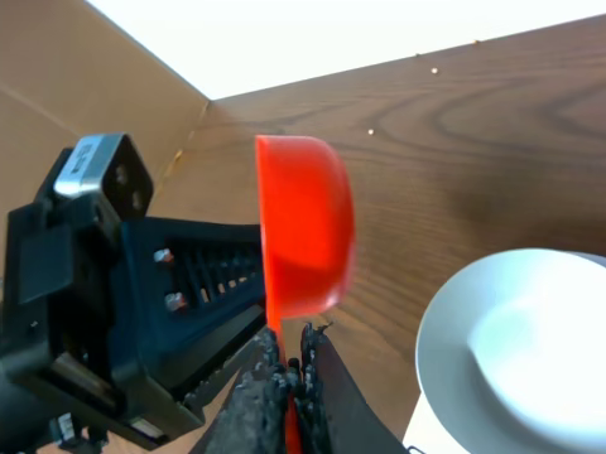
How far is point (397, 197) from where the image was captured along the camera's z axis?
1.427 feet

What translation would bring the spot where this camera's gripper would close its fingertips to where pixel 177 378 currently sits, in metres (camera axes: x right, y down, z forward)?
(-0.035, 0.015, 0.036)

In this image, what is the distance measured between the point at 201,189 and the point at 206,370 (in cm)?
63.3

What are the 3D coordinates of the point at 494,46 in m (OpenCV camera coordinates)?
(0.202, -0.192, 0.441)

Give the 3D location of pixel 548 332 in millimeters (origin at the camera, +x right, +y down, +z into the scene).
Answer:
(148, 64, 254)

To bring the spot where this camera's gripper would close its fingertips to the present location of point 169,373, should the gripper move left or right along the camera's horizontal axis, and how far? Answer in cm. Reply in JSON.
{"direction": "left", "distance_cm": 3.7}

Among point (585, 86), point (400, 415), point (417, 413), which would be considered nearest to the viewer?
point (417, 413)

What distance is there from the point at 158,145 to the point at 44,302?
81.9cm

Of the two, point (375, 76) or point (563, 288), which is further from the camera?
point (375, 76)

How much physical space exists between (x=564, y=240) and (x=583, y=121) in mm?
107

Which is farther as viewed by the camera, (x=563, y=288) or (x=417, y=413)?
(x=417, y=413)

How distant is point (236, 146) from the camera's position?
0.730 meters

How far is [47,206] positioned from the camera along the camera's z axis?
0.428 feet

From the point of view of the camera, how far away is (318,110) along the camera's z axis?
0.608 m

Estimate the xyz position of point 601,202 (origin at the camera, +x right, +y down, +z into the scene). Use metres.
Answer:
(0.217, -0.018, 0.307)

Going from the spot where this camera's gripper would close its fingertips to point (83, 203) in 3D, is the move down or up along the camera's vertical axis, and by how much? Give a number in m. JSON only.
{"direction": "up", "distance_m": 0.042}

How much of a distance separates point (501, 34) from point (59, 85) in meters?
0.723

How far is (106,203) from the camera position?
149 millimetres

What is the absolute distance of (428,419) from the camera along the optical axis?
11.56 inches

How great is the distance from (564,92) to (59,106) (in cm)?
78.1

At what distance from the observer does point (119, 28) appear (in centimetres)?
77.5

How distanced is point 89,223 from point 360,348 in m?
0.301

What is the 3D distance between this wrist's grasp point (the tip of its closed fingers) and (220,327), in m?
0.044

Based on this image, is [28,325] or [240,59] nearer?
[28,325]

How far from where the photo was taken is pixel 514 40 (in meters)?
0.426

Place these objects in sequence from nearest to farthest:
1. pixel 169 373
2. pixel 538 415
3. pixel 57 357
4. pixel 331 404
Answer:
pixel 331 404, pixel 57 357, pixel 169 373, pixel 538 415

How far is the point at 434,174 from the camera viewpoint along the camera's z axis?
1.368 feet
